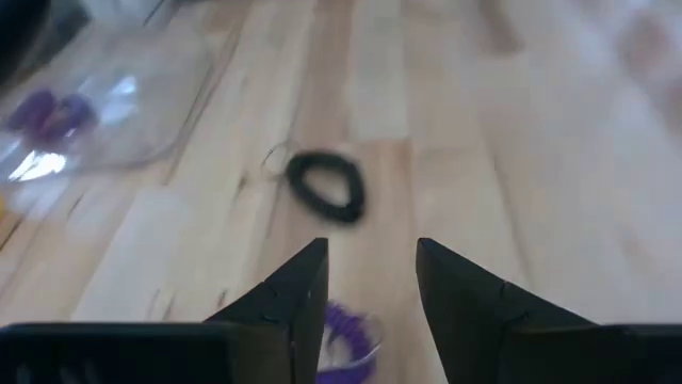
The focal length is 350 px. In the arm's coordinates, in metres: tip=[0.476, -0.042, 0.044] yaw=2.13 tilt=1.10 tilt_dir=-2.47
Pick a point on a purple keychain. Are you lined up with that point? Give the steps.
Purple keychain: at (352, 333)
Going straight down, the gripper lands at: (393, 319)
Offset right in the image ~ -0.017 m
Offset up in the image ~ -0.005 m
Image right, in the arm's axes = (cos(yaw), sin(yaw)) = (cos(2.13), sin(2.13)) = (-0.531, 0.848)
Image up, in the arm's axes = (-sin(yaw), cos(yaw)) = (-0.848, -0.531)
Move = offset right * image right + offset up * image up = -0.017 * (-0.531, 0.848) + (-0.005) * (-0.848, -0.531) = (0.013, -0.012) m
New position = tip + move = (0.476, -0.042) + (0.013, -0.012) = (0.489, -0.054) m
Distance to move = sqrt(0.013**2 + (-0.012)**2) = 0.018 m
Lined up (within 0.02 m)? 0.018 < 0.02, so yes
